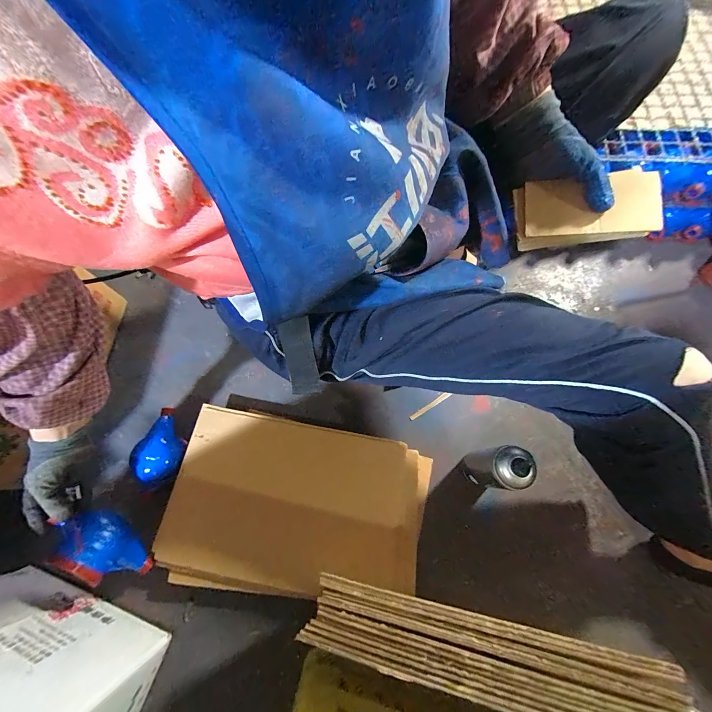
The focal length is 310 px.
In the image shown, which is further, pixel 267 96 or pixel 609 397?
pixel 609 397

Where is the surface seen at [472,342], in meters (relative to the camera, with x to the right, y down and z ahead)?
(0.122, -0.014, 0.331)

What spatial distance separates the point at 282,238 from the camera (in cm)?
18.3

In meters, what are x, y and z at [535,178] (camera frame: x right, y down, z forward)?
(0.224, -0.221, 0.393)

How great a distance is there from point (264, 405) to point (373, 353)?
40.5 cm

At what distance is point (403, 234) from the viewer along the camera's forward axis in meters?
0.243

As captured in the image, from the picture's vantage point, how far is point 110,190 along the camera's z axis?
0.521ft

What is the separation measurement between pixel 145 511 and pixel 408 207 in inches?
27.94

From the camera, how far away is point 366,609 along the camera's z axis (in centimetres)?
35.0

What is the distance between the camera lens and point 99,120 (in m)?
0.135

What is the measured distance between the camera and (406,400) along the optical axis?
658 millimetres

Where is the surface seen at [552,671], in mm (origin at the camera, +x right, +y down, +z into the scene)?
(204, 327, 326)

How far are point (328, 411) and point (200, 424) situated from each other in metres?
0.245

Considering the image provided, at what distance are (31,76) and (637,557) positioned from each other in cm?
86.1

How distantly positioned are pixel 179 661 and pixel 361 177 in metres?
0.805

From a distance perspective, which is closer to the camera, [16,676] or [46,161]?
[46,161]

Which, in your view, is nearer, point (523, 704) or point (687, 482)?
point (523, 704)

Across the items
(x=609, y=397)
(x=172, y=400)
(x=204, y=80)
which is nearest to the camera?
(x=204, y=80)

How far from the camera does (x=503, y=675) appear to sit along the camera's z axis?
32.5 centimetres

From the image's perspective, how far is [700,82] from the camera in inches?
25.96

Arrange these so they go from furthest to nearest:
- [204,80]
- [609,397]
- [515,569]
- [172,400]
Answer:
[172,400]
[515,569]
[609,397]
[204,80]

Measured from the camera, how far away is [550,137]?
36.7 cm

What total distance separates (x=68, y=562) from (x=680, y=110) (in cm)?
132.3
